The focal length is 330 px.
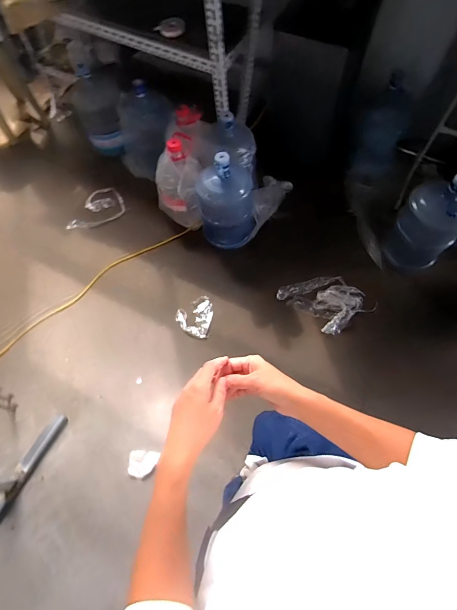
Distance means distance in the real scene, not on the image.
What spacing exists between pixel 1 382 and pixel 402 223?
6.209 ft

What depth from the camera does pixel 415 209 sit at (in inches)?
53.63

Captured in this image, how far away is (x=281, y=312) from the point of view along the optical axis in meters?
1.547

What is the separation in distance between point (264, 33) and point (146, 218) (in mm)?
1077

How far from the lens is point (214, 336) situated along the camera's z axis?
1502 mm

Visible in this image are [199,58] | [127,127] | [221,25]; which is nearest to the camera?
[221,25]

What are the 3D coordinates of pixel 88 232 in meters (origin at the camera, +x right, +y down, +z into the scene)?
(-0.751, -0.386, 1.765)

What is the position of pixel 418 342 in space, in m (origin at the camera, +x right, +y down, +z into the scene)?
(0.850, 0.169, 1.475)

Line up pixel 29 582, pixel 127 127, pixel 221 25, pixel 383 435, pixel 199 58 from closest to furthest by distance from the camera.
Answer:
pixel 383 435 < pixel 29 582 < pixel 221 25 < pixel 199 58 < pixel 127 127

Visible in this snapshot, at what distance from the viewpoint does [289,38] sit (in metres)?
1.436

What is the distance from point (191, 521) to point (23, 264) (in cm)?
145.1

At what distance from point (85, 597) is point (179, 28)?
2270 mm

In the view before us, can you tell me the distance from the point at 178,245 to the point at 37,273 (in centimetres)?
73.5

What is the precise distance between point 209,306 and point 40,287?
0.868 meters

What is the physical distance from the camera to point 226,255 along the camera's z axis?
1.787m

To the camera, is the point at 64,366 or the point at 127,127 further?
the point at 127,127

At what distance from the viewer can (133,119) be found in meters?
1.604

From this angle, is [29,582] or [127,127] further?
[127,127]

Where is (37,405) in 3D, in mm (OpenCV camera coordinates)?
(-819, 432, 1415)

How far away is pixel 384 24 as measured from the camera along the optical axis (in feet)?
4.483

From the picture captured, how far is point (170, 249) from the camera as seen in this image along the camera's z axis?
5.718 feet

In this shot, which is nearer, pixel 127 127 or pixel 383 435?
pixel 383 435

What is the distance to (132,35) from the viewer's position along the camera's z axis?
152.8cm
